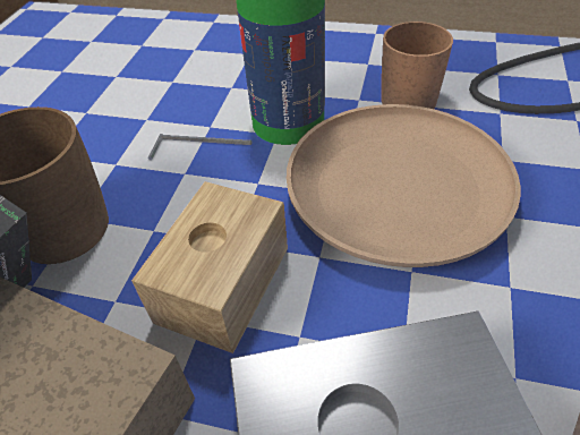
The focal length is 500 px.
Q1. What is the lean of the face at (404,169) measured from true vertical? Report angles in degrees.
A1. 90°

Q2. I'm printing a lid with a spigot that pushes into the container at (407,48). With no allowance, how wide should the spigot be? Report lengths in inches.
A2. 1.8 inches

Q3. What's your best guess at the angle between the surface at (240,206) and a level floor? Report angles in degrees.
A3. 0°

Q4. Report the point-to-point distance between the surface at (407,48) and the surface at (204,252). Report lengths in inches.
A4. 9.6 inches

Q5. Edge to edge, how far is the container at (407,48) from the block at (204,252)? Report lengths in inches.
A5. 6.0 inches

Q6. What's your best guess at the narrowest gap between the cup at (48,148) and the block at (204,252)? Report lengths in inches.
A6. 2.4 inches

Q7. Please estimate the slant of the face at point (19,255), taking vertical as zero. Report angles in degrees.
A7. 28°

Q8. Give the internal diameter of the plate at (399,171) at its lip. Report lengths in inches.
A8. 5.6 inches

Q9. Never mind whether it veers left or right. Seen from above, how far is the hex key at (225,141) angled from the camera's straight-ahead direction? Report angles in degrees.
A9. 78°

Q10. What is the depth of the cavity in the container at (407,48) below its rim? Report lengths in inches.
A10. 1.8 inches

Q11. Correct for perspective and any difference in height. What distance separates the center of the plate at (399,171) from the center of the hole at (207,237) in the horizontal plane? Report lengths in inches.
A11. 5.3 inches

